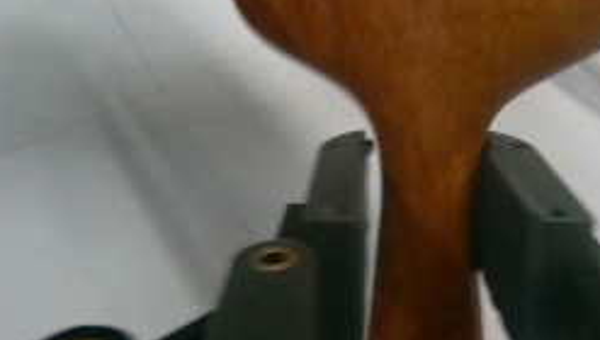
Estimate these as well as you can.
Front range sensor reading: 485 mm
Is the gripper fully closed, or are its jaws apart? The gripper is partly open, with its jaws apart on either side of an object.
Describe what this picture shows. A dark robot gripper has its jaws on either side of the narrow part of a glossy brown, wooden-looking object, above a pale floor or surface with thin lines.
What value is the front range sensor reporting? The front range sensor is reporting 485 mm.
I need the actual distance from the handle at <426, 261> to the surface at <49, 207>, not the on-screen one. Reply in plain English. That's roughly 19.8 cm.
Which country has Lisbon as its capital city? Lisbon is the capital of Portugal.
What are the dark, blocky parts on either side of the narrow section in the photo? Gripper jaws
